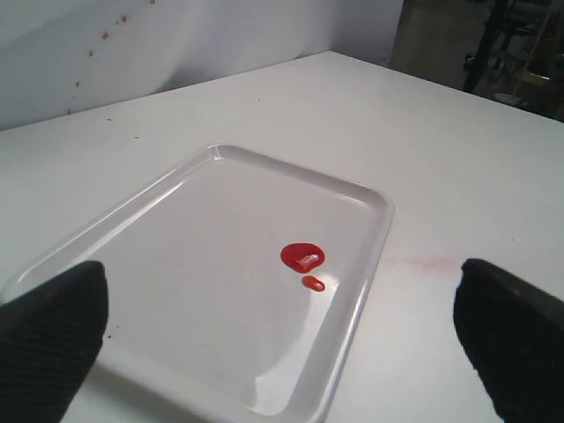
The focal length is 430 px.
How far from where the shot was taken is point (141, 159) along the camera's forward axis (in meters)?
0.414

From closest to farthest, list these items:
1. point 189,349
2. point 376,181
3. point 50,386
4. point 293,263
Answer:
1. point 50,386
2. point 189,349
3. point 293,263
4. point 376,181

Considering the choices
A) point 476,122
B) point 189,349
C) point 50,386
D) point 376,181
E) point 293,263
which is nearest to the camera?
point 50,386

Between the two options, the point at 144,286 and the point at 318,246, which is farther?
the point at 318,246

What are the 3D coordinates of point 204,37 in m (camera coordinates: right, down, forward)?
(-0.102, -0.209, 0.589)

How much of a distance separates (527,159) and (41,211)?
554 millimetres

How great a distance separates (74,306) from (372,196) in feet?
1.147

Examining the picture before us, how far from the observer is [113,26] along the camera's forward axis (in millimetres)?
466

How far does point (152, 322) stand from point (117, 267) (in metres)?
0.053

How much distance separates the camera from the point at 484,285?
94 mm

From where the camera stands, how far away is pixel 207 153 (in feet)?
1.433

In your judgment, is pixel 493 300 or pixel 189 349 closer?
pixel 493 300

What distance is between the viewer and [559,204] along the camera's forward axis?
0.476m

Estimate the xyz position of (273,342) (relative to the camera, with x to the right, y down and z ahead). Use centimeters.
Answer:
(-0.4, 8.8, 25.6)

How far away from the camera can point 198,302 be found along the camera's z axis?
27.2cm

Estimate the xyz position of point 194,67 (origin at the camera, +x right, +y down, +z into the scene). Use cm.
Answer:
(-11.9, -17.2, 60.0)

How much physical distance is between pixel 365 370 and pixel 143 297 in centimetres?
14.0

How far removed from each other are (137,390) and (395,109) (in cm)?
55.1

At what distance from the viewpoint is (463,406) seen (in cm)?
24.2

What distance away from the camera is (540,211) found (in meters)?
0.454

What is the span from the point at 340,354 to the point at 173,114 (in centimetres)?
36.0

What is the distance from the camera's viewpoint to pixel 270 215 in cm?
36.7

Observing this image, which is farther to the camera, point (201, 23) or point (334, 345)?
point (201, 23)
